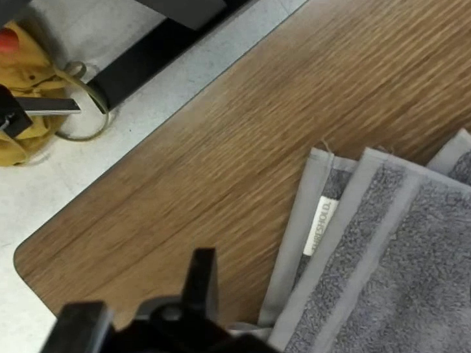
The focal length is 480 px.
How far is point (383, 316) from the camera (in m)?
0.32
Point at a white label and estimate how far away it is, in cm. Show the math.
Location: (326, 208)
Edges: (310, 255), (329, 198)
Apparent span = √((329 − 310)² + (255 − 198)²) = 60 px
Real span ≈ 4.0 cm
Depth = focal length × real span ÷ apparent span = 480 × 4.0 ÷ 60 = 32.0 cm
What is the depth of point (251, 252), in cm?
32.0
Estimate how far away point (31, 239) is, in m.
0.33
